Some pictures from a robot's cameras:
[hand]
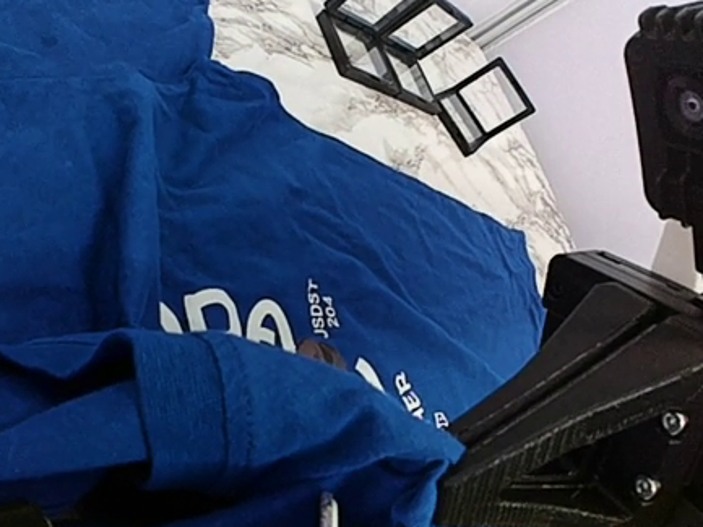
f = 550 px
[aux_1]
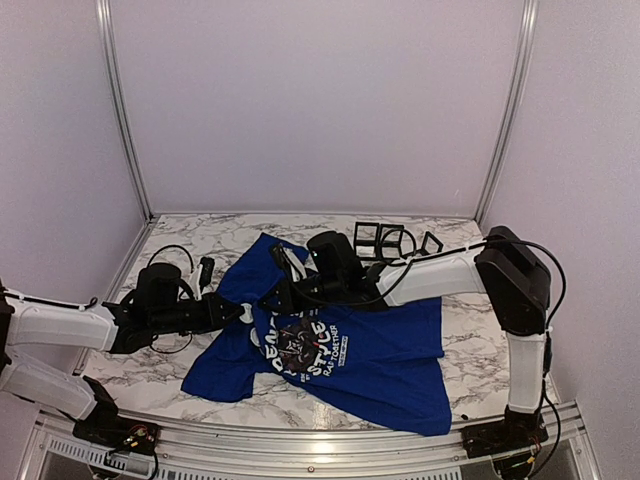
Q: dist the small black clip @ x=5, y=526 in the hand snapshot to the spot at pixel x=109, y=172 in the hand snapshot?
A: 5.7 inches.
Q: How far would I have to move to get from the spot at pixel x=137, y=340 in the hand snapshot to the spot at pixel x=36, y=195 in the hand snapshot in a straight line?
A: 4.6 inches.
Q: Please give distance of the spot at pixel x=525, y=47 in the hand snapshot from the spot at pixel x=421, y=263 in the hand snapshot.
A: 24.3 inches.
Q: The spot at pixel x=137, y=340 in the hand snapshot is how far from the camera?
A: 4.1 inches.
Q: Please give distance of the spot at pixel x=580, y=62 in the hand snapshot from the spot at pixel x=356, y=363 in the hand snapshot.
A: 27.7 inches.
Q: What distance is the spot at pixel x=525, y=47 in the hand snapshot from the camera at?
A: 32.2 inches.
